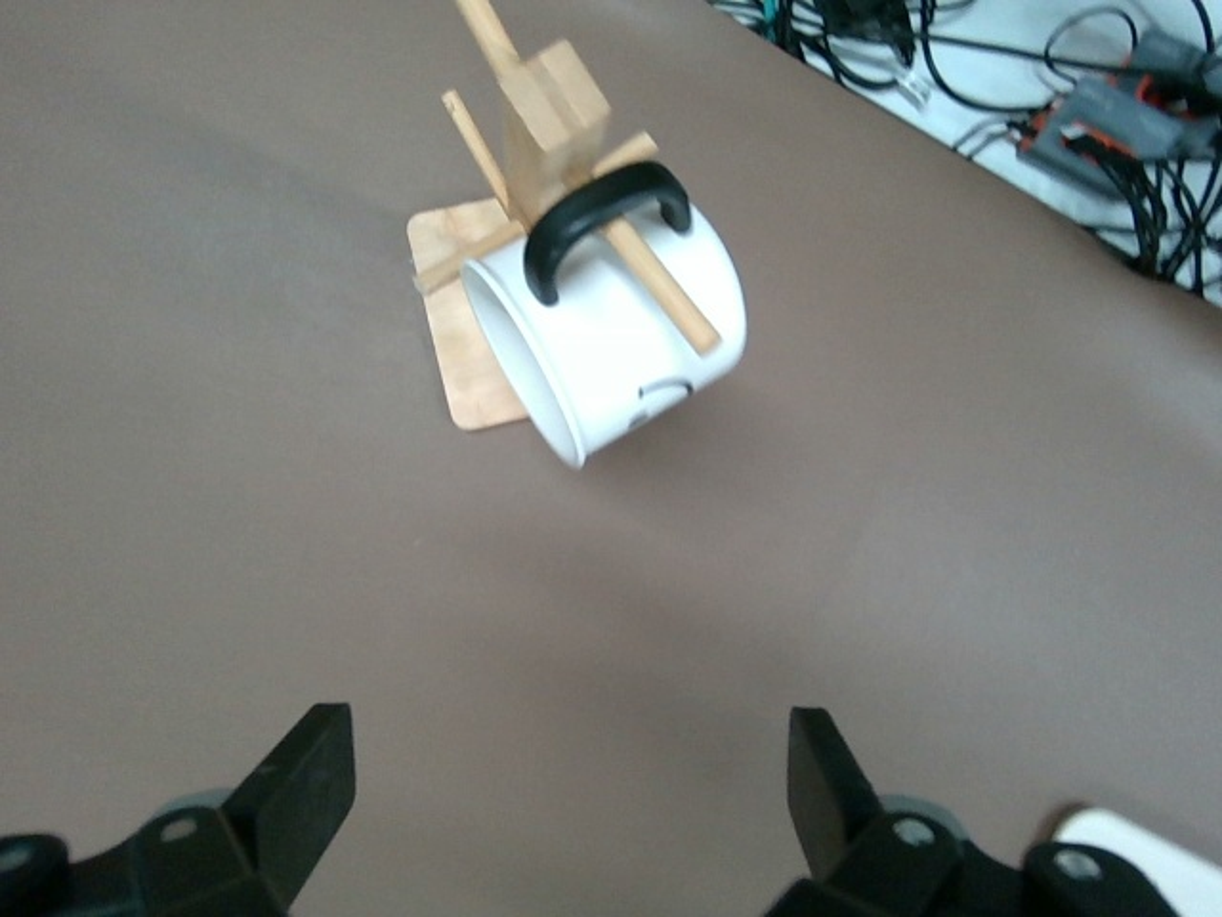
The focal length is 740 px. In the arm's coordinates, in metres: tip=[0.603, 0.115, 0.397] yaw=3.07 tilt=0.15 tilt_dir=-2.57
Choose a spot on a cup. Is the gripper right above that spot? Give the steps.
Cup: at (613, 327)
Where the gripper would land: (542, 550)
Offset right in the image ~ 0.023 m
Offset up in the image ~ 0.113 m
Image right, in the arm's axes = (cos(yaw), sin(yaw)) = (cos(3.07), sin(3.07)) = (-0.997, 0.072)
Image up, in the arm's axes = (-sin(yaw), cos(yaw)) = (-0.072, -0.997)
Move = offset right * image right + offset up * image up = 0.023 * (-0.997, 0.072) + 0.113 * (-0.072, -0.997) = (-0.031, -0.111) m
Goal = tip + move = (0.603, 0.115) + (-0.031, -0.111) = (0.572, 0.004) m
Length of the move = sqrt((-0.031)**2 + (-0.111)**2) = 0.115 m
Lined up (within 0.02 m)? 0.115 >= 0.02, so no
